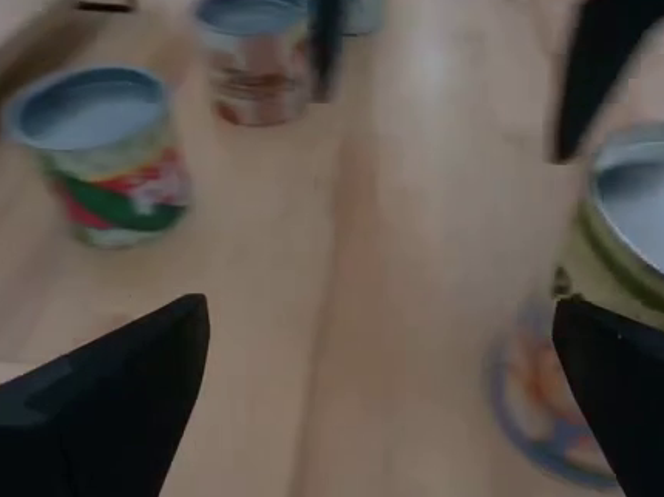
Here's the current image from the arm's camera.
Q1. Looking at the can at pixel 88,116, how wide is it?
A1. about 2.1 inches

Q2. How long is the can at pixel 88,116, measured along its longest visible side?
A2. about 3.3 inches

